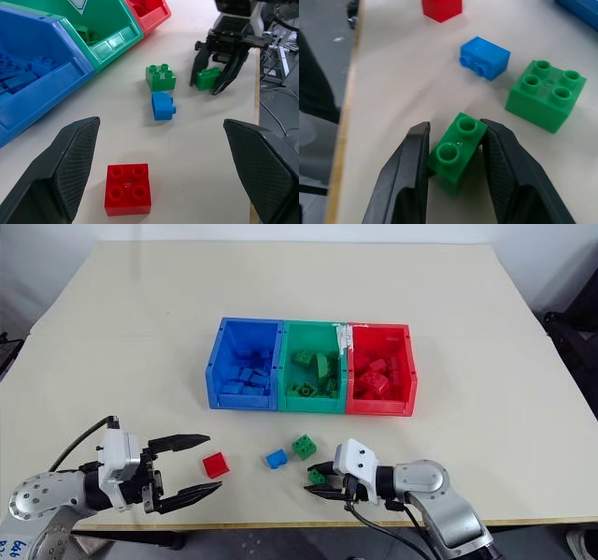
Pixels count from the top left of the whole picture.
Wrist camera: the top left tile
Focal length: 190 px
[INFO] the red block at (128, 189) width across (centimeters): 3.1
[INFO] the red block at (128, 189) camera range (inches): 5.0
